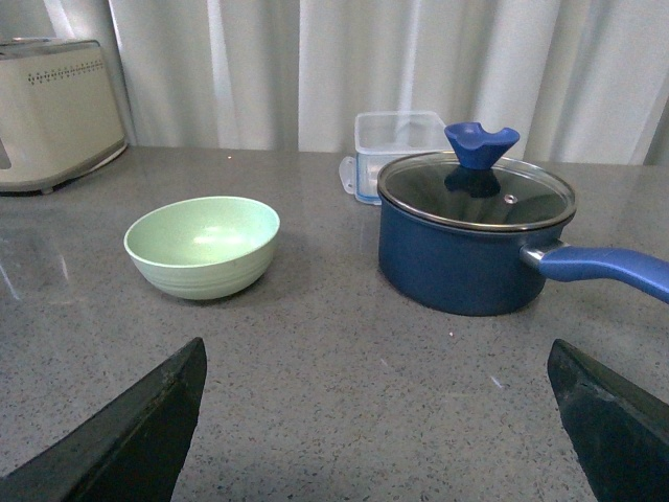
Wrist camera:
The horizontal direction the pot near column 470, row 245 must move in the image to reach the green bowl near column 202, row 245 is left.
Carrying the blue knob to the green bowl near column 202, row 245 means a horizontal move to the left in the frame.
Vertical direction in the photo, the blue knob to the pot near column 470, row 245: down.
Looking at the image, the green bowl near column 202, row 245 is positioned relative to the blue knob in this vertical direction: down.
